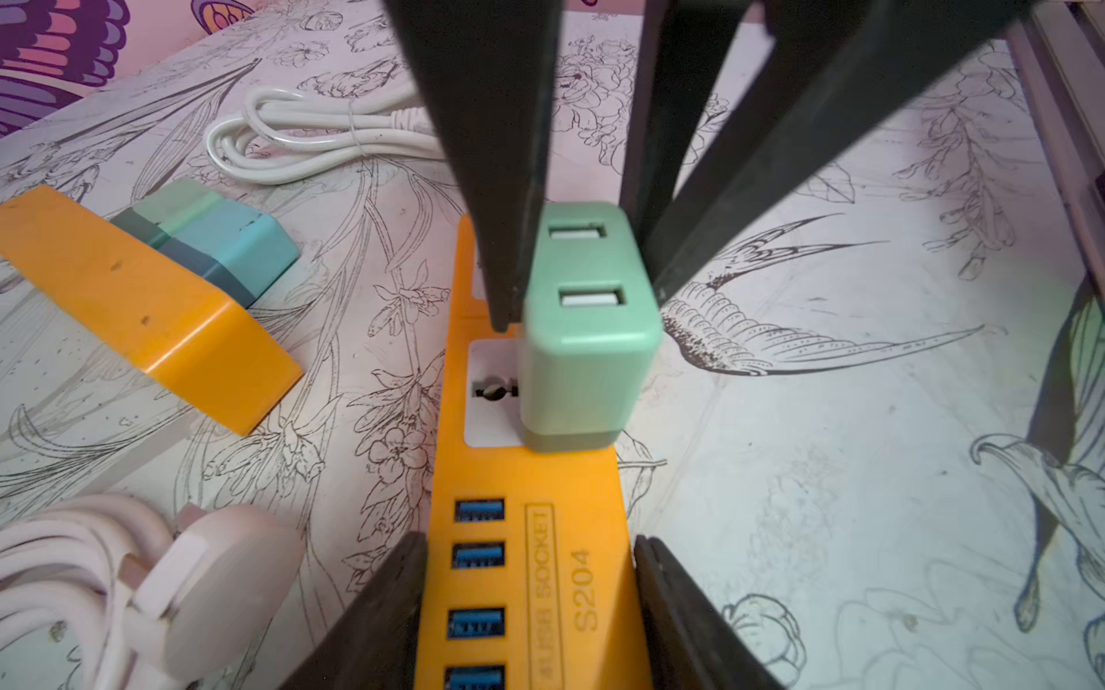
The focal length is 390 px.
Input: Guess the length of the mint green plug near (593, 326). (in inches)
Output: I'd say 2.2 in.
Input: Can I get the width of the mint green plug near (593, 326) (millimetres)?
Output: Just about 26 mm.
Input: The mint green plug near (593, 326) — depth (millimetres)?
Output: The mint green plug near (593, 326) sits about 71 mm away.
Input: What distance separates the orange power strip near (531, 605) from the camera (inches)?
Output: Its depth is about 3.1 in.
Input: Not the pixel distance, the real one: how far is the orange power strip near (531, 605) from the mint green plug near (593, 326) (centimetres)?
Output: About 5.5 cm apart.
